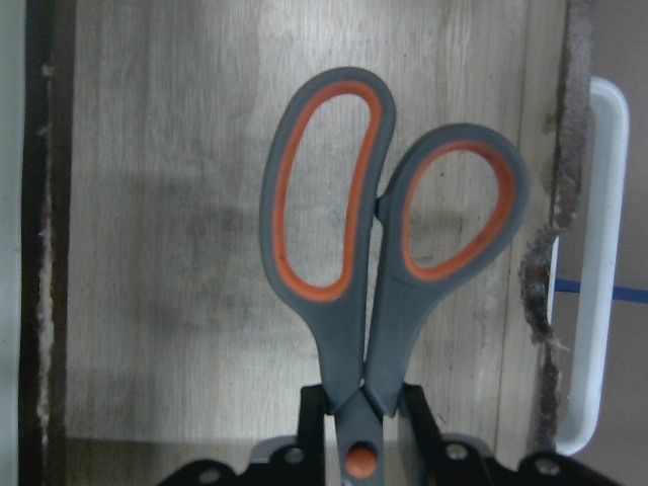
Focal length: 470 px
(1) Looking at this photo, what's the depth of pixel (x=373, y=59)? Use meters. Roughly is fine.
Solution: 0.22 m
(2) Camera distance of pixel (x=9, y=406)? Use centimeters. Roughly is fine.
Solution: 15 cm
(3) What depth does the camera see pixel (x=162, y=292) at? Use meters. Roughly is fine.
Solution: 0.23 m
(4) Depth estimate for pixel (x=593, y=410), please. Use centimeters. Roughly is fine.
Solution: 21 cm
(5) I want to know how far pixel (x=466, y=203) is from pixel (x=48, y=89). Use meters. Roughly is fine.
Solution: 0.18 m
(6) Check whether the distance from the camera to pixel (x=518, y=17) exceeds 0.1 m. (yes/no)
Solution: yes
